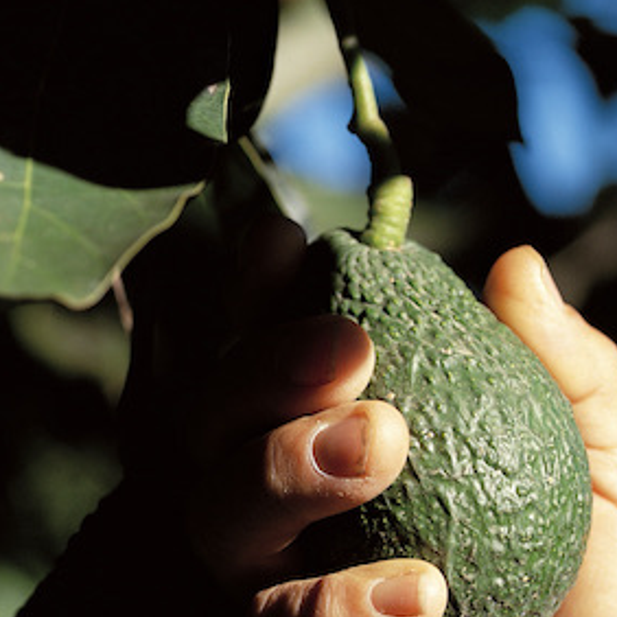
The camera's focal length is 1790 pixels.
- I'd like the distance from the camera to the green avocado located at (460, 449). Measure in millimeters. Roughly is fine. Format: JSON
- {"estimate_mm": 417}
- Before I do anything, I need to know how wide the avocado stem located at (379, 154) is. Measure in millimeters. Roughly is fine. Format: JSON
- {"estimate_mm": 7}
